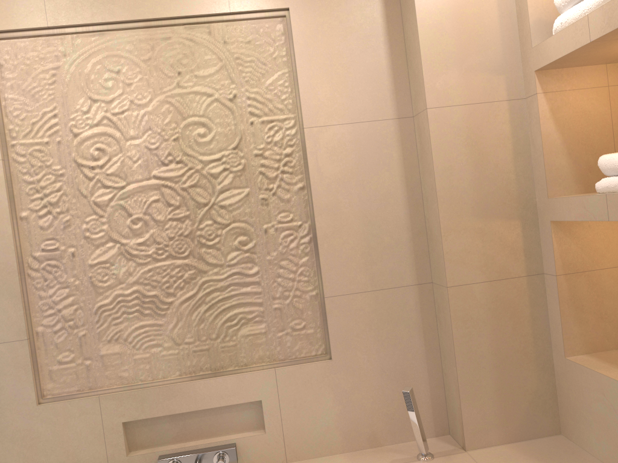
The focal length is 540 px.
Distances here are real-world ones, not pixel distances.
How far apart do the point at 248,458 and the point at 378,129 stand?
4.34 ft

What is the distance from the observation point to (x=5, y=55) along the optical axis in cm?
189

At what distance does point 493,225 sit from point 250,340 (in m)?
0.99

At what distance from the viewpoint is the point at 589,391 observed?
1.77 metres

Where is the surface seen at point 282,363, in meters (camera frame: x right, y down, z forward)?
(-0.10, 0.50, 2.02)

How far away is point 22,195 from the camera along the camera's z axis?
6.26 ft

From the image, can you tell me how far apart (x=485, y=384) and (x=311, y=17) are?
149 centimetres

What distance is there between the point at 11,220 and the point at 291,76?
113 cm

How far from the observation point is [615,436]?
1664 millimetres

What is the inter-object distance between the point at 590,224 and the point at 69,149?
6.16 feet

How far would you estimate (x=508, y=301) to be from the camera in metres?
1.94

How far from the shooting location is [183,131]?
6.46 ft

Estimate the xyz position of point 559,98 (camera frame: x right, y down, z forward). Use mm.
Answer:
(874, -464, 1865)

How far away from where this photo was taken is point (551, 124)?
1.86 m

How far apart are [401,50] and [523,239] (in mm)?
840

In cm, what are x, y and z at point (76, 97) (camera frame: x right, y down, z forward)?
(-83, -48, 192)

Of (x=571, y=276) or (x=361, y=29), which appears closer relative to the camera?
(x=571, y=276)

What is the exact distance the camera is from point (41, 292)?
1.92 meters

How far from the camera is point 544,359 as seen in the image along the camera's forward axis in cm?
196

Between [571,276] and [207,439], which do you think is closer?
[571,276]
